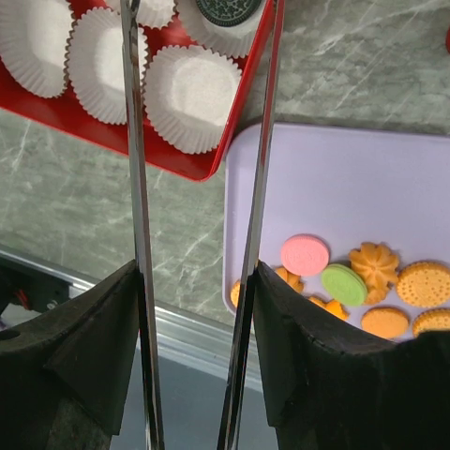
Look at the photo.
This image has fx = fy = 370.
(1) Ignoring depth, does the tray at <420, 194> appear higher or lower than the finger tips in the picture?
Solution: Higher.
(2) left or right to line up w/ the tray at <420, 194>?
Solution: Right.
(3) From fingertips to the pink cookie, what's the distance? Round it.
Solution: 22cm.
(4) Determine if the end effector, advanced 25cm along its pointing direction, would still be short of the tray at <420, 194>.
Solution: No.
